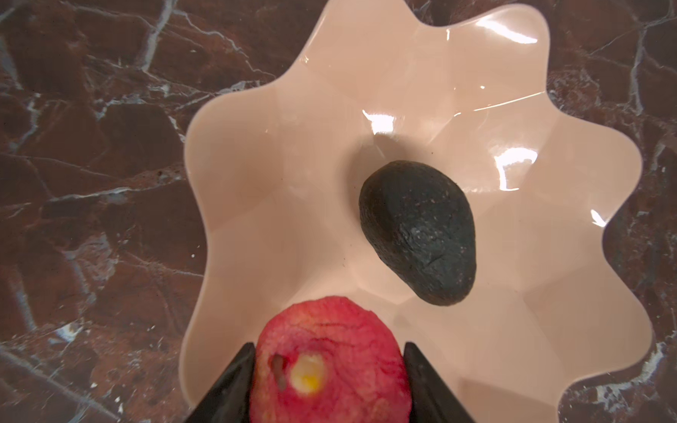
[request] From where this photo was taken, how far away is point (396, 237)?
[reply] 13.5cm
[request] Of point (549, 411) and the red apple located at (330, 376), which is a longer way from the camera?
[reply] point (549, 411)
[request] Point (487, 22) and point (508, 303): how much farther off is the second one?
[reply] 3.8cm
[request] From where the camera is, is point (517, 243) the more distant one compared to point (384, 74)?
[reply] yes
